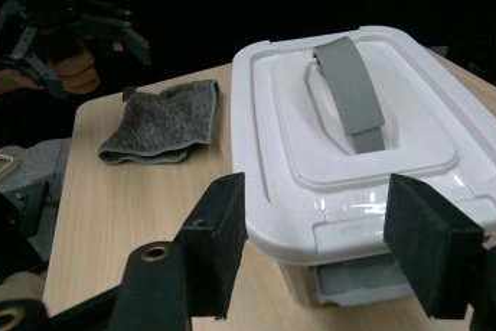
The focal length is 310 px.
For it to be horizontally centred in the picture, the grey latch would have to travel to the left.
Toward the grey handle, the grey latch must move in the image in this vertical direction: up.
